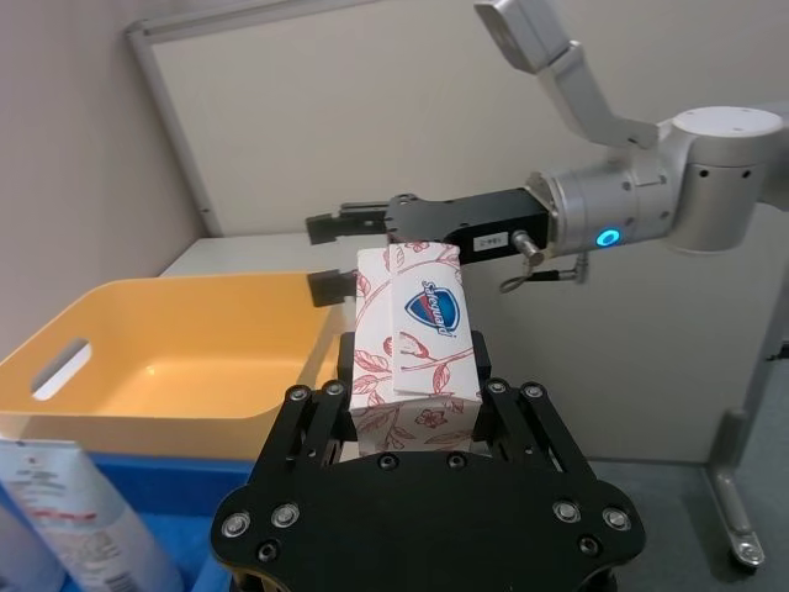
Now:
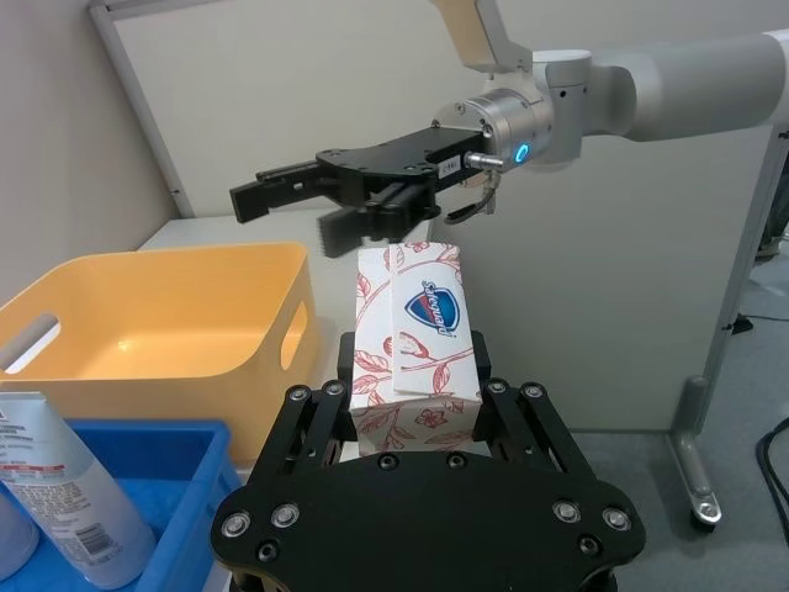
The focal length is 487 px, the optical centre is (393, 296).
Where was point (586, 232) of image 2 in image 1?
[622, 258]
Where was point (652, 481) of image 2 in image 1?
[687, 516]
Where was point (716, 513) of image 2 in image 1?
[759, 555]
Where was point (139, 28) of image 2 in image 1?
[176, 51]
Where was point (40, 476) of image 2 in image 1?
[70, 524]
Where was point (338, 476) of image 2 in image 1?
on the gripper
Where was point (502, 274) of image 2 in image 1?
[533, 299]
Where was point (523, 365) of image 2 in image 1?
[552, 392]
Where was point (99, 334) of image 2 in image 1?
[129, 361]
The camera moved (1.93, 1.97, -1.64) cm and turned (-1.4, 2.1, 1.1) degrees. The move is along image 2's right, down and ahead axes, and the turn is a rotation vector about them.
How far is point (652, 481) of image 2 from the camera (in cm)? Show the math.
In image 1: (687, 516)
Lens distortion: small
Without the rotation = (687, 516) rotated by (1.4, -2.1, -1.1) degrees = (664, 492)
Disparity in x = 664 - 652 = 12 px
Pixels from centre = 664 - 393 = 271 px
Depth = (focal length * move right - pixels from centre * move ahead) / disparity = (487 * 1.93 - 271 * (-1.64)) / 12 = (939.91 - (-444.44)) / 12 = 1384.35 / 12 = 115.4 cm
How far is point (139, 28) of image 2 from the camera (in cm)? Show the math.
In image 1: (176, 51)
Lens distortion: small
Without the rotation = (176, 51) rotated by (1.4, -2.1, -1.1) degrees = (146, 36)
Disparity in y = 36 - 28 = 8 px, too small to triangulate
Depth: about 72.2 cm
